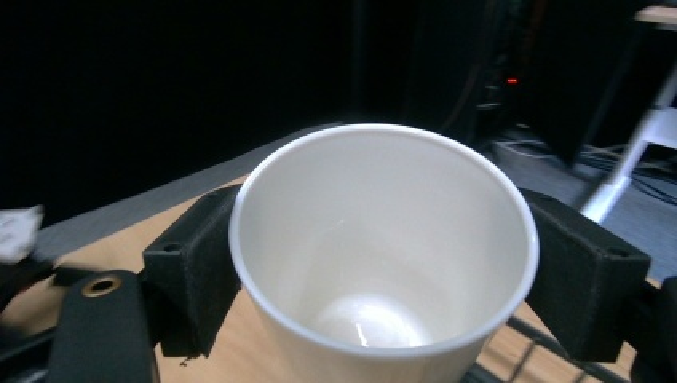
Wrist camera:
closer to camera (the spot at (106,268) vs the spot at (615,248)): The spot at (615,248)
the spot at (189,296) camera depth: 66mm
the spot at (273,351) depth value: 301mm
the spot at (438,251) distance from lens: 121mm
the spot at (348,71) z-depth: 1415mm
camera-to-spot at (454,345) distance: 58mm
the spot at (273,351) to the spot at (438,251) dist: 234mm
